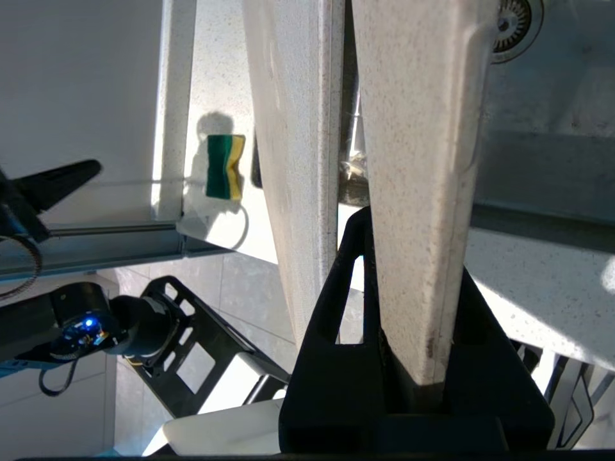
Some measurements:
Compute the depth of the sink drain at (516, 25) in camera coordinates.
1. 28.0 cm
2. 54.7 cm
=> 2
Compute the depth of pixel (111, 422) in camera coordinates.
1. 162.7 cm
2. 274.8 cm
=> 2
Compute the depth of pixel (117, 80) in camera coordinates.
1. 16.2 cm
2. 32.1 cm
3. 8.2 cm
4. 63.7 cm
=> 4
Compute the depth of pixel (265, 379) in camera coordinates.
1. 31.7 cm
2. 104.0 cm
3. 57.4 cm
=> 3
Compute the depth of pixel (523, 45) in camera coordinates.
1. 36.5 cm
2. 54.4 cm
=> 2
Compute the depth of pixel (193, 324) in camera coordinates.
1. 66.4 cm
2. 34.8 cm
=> 1
